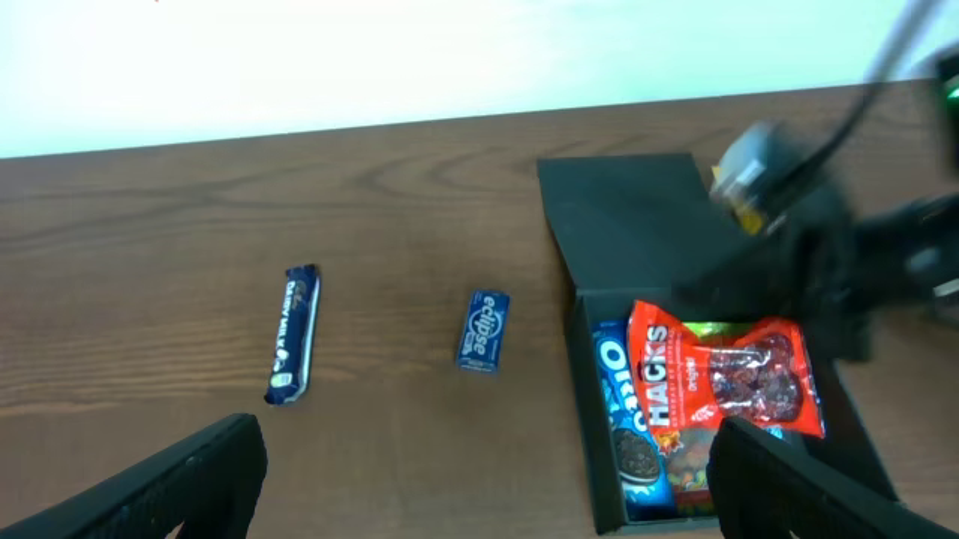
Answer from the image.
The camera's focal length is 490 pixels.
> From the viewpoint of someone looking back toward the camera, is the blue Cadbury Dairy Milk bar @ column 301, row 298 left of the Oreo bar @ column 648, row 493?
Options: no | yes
no
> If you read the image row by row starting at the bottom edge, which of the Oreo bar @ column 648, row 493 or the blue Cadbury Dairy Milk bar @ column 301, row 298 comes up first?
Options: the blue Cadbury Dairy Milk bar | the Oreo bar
the Oreo bar
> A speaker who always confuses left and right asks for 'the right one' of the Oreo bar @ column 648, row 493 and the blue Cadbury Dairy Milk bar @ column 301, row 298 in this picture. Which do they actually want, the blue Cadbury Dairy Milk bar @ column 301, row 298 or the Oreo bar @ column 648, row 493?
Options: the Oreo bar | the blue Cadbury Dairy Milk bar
the blue Cadbury Dairy Milk bar
